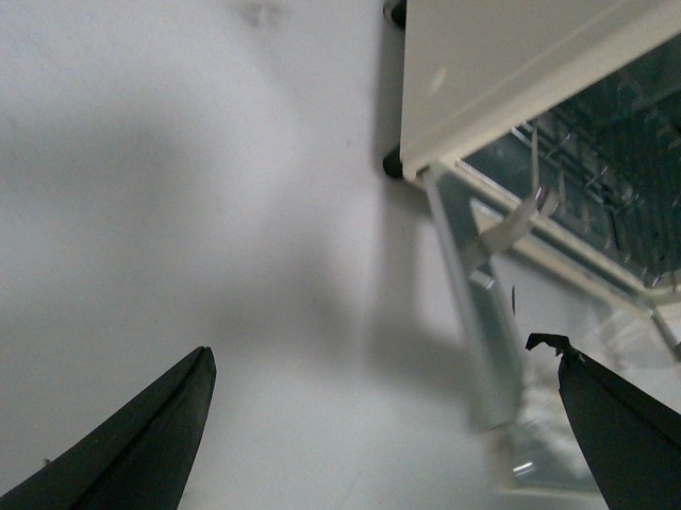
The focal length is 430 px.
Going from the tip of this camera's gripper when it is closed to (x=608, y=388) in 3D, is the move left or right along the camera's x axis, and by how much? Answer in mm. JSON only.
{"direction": "right", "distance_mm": 44}

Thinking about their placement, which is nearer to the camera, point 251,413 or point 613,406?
point 613,406

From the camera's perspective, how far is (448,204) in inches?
8.01

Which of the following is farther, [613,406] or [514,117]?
[514,117]

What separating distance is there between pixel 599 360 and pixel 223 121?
0.330 m

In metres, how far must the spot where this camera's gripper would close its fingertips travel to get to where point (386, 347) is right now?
0.118

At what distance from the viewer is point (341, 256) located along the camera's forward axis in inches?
8.60

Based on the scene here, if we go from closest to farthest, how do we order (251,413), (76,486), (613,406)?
(76,486)
(613,406)
(251,413)

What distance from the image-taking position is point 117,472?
0.214 ft

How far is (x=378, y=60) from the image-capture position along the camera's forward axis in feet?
0.950

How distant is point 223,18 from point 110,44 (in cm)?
6.7

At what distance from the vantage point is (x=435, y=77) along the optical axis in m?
0.212

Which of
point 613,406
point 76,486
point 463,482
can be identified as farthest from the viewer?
point 463,482

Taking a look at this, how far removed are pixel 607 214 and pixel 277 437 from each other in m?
0.310

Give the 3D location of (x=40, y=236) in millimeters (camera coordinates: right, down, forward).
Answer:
(-102, -8, 143)

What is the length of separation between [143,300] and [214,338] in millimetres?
30

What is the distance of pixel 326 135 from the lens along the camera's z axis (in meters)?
0.239

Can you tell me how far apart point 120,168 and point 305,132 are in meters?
0.100

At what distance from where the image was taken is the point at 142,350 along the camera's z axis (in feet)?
0.496

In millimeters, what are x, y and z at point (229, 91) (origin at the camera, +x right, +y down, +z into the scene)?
(-55, -84, 210)

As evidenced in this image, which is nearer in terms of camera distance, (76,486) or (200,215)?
(76,486)

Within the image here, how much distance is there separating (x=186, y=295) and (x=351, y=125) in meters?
0.146

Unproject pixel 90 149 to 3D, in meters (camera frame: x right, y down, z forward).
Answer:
(-0.096, -0.043, 0.162)

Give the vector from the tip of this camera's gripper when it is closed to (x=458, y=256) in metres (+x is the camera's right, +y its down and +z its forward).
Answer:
(0.042, -0.023, 0.080)

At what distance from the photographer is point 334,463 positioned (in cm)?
18.1

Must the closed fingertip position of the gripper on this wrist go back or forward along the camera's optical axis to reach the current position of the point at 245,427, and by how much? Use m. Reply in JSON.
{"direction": "forward", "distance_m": 0.062}

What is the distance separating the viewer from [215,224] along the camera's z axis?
0.602 feet
